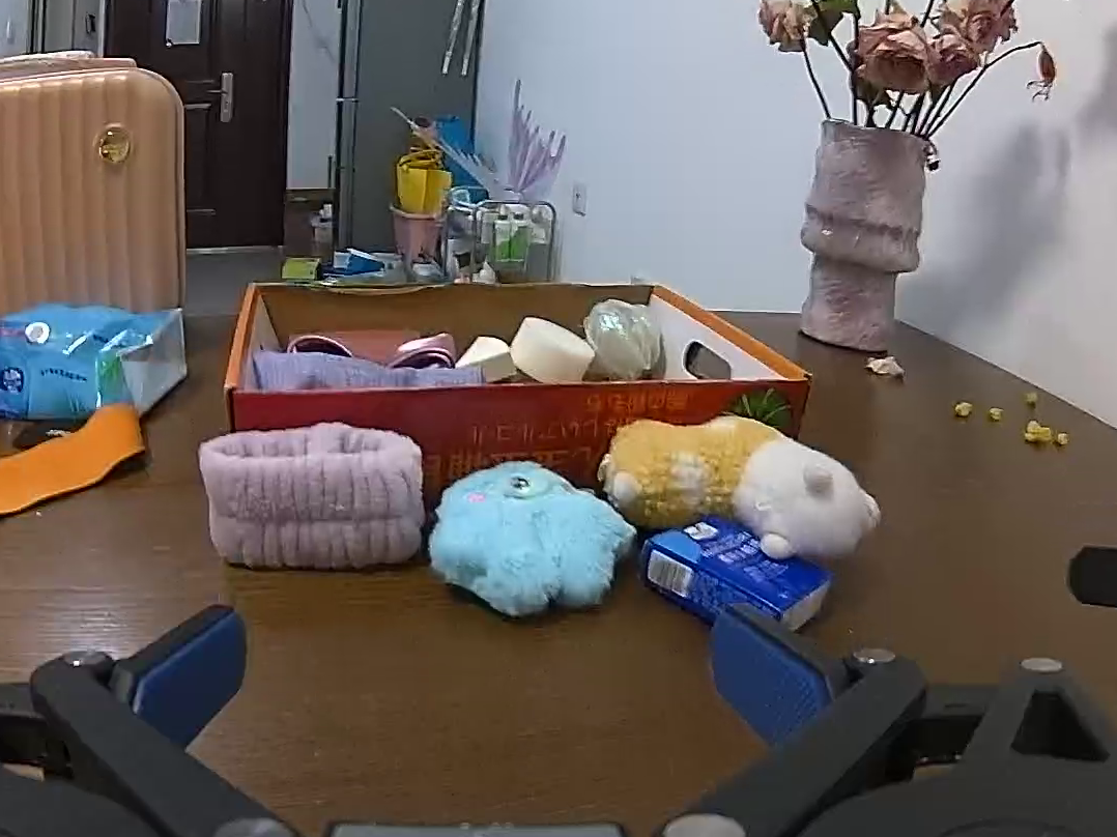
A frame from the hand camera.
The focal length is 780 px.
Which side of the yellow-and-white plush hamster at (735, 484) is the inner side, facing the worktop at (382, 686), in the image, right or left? left
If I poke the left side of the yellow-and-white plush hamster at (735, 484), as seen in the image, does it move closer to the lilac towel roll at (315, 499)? no
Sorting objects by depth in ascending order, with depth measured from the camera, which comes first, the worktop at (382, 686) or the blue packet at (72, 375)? the worktop
